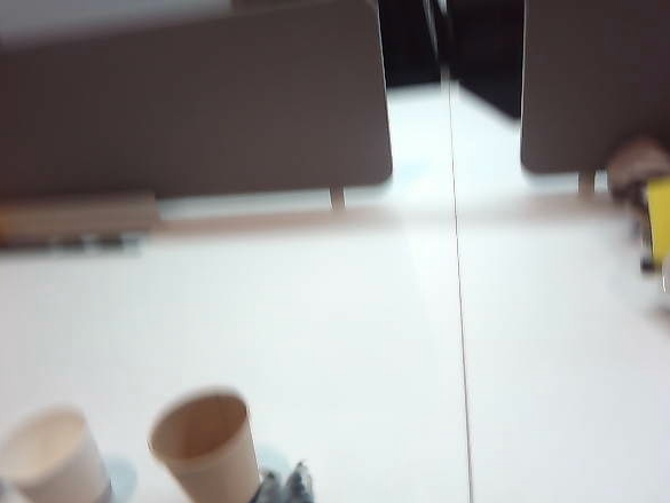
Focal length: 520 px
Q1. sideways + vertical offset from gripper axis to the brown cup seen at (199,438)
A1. left 0.109 m, down 0.264 m

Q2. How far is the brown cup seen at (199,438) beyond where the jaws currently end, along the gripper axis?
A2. about 0.236 m

